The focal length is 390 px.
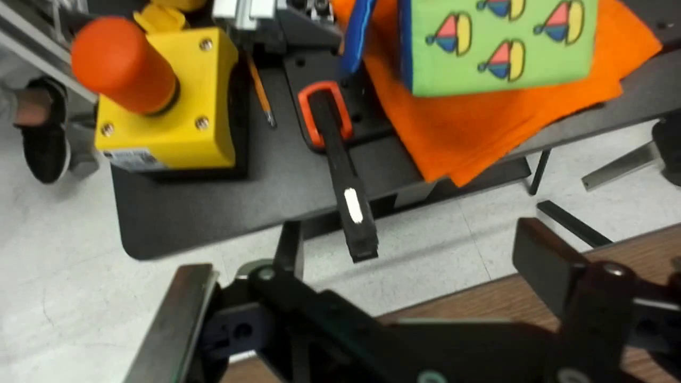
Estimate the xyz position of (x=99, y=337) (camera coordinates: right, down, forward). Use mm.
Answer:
(-610, 364, 982)

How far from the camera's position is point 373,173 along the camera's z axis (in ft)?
0.866

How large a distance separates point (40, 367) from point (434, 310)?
1.143m

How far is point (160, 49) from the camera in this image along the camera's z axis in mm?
232

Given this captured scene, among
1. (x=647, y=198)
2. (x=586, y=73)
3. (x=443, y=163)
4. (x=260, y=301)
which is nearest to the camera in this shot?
(x=260, y=301)

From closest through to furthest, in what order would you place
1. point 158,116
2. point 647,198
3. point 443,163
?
point 158,116 < point 443,163 < point 647,198

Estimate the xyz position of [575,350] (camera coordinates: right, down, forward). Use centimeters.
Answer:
(4.6, 3.1, 7.6)

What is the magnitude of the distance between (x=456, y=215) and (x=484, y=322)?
889 mm

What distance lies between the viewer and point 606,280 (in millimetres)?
111

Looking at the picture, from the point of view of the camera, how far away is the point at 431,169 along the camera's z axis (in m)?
0.253

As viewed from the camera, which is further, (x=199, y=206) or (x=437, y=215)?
(x=437, y=215)

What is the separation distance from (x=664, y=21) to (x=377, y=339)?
294 mm

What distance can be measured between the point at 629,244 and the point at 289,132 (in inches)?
9.67

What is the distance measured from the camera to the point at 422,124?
25.5 cm

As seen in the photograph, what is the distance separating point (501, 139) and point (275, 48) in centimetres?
16.2

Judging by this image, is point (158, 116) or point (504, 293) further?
point (504, 293)

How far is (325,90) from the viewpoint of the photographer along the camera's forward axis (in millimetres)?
254

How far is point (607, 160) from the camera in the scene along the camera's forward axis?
3.145 ft

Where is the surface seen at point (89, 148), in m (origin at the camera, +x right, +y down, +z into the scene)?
(-0.691, -0.123, 1.069)

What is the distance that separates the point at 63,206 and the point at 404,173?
1119 mm

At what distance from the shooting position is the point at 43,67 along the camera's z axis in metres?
0.285

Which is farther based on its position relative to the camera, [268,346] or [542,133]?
[542,133]

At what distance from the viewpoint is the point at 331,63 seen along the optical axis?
268 millimetres
